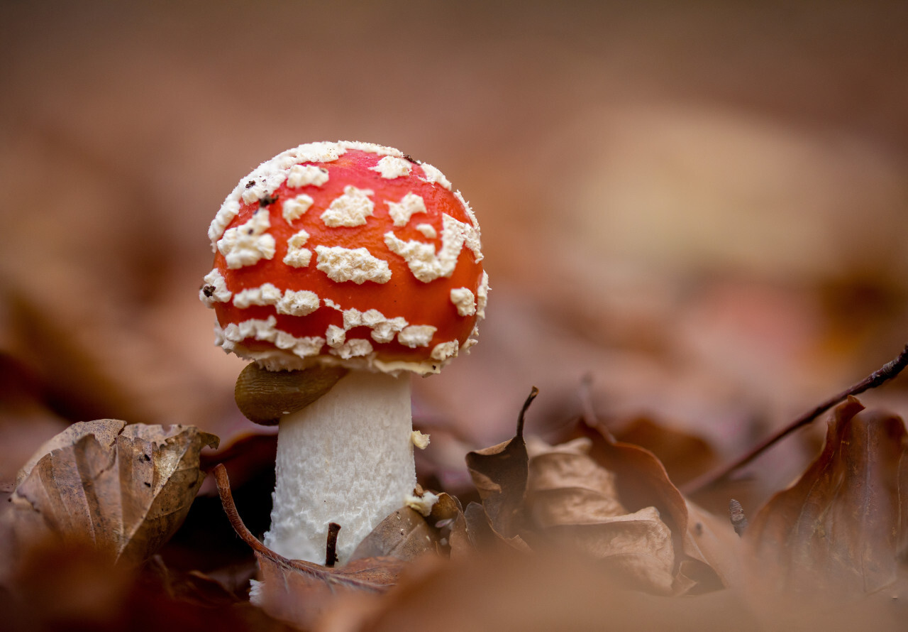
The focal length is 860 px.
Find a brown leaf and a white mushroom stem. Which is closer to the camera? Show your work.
Brown leaf: pixel (112, 486), depth ≈ 15.8 cm
White mushroom stem: pixel (342, 466), depth ≈ 18.1 cm
Compare the depths: 15.8 < 18.1
Answer: brown leaf
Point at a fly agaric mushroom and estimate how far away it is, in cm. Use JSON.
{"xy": [341, 320], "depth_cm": 16.3}
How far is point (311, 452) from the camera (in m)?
0.181
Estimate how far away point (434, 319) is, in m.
0.170
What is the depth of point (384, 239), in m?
0.163
